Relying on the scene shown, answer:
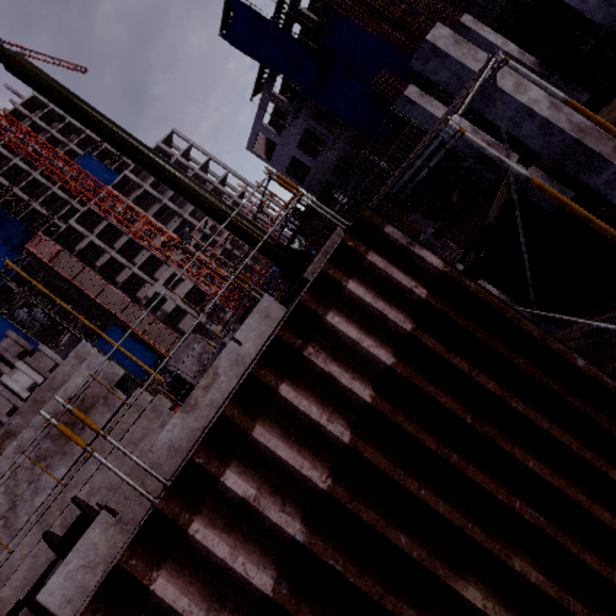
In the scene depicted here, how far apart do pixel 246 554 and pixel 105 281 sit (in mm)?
65840

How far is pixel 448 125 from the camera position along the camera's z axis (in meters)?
4.96

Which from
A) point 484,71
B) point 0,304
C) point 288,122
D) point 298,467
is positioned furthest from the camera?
point 0,304

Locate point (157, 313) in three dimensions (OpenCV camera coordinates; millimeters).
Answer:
(-21545, 658, 64539)

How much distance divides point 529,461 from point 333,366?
7.81 ft

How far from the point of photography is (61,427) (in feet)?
14.2

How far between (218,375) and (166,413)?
2460 millimetres

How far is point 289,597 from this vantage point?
4322 millimetres

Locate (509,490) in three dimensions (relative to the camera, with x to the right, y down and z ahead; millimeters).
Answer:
(2095, 1906, 5390)

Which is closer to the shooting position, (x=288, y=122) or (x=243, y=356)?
(x=243, y=356)

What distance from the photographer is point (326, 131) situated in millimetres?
38795

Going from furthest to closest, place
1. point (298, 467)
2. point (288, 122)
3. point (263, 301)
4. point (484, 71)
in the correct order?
point (288, 122)
point (263, 301)
point (484, 71)
point (298, 467)

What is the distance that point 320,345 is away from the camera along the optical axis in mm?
5344

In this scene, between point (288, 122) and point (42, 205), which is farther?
point (42, 205)

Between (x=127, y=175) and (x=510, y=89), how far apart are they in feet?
235

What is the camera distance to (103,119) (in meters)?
6.52

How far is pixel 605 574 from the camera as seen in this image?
5.36 metres

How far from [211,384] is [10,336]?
12.9 feet

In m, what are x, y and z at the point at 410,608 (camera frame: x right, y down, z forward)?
(0.90, 2.73, 4.65)

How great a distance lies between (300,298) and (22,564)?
206 inches

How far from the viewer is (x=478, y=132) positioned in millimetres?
15128

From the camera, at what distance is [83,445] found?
14.2 ft
